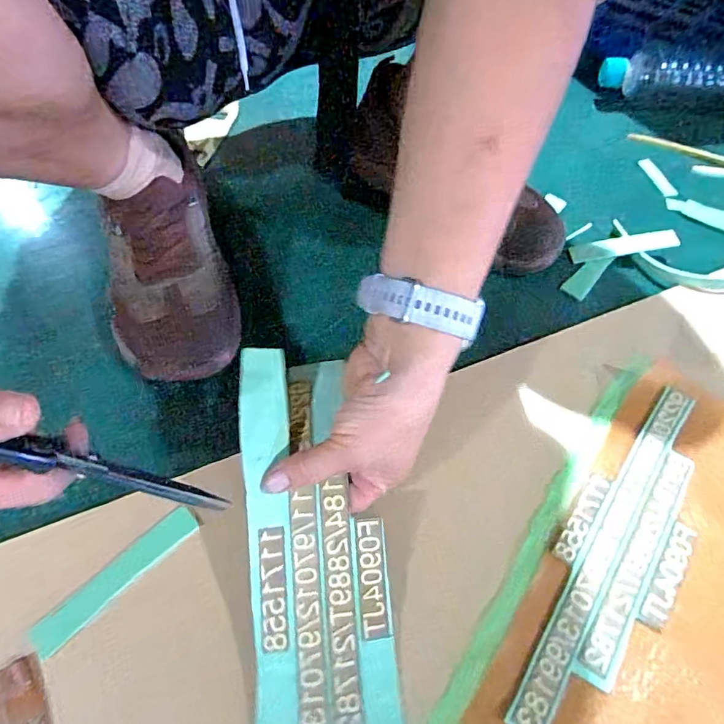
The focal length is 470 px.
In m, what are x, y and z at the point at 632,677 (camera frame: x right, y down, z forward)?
(0.153, 0.179, 0.267)

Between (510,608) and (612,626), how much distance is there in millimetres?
58

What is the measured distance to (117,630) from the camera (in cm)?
28.5

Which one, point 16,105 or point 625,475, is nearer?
point 16,105

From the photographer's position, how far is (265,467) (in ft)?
0.909

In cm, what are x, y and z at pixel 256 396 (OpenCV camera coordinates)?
(-6.4, 2.1, 28.7)

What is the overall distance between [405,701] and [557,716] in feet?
0.267

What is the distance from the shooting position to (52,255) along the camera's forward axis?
17.53 inches

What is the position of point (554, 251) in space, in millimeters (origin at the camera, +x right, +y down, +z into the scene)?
(176, -101, 430)

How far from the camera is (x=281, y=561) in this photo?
10.67 inches

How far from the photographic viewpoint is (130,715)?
0.264 meters

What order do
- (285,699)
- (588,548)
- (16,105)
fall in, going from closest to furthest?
(16,105) → (285,699) → (588,548)

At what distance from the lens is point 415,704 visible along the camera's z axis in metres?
0.263

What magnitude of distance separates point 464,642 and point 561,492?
0.117m

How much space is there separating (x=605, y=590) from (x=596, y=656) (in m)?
0.037

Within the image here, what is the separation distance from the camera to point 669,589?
0.287m

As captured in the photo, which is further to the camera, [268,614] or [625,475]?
[625,475]

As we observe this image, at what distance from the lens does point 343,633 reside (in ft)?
0.883

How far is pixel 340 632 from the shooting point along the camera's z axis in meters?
0.269

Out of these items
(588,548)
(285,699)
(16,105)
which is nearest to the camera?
(16,105)

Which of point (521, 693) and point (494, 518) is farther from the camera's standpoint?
point (494, 518)

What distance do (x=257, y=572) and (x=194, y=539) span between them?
65 millimetres
